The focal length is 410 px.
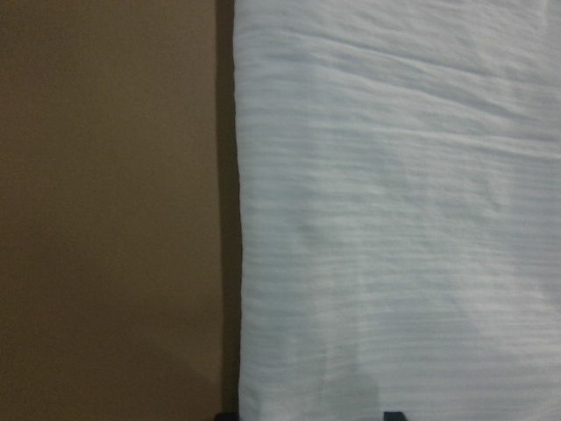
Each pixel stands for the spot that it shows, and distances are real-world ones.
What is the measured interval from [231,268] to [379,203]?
6.1 cm

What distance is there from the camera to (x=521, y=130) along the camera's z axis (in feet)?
0.587

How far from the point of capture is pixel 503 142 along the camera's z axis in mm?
176

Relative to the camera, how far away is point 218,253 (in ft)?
0.478

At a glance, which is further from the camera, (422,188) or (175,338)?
(422,188)

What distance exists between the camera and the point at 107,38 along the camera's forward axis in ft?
0.453

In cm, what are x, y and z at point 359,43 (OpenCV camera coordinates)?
(3.1, -6.6, 15.9)

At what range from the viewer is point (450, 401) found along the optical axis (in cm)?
16.1

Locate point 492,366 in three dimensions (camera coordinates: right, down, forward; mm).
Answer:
(87, 63, 168)

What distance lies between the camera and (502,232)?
175 mm

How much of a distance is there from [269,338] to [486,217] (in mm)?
105

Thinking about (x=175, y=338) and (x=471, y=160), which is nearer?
(x=175, y=338)

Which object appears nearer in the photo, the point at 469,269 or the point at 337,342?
the point at 337,342

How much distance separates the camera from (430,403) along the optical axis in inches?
6.24

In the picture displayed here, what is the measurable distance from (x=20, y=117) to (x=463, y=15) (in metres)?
0.175

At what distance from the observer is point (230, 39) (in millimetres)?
149

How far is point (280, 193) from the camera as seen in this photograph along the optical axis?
145 millimetres

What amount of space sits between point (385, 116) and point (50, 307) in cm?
13.7

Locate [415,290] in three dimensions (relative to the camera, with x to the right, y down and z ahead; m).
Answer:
(0.053, 0.030, 0.160)

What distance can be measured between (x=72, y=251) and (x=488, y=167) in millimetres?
165

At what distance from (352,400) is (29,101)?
0.500 ft
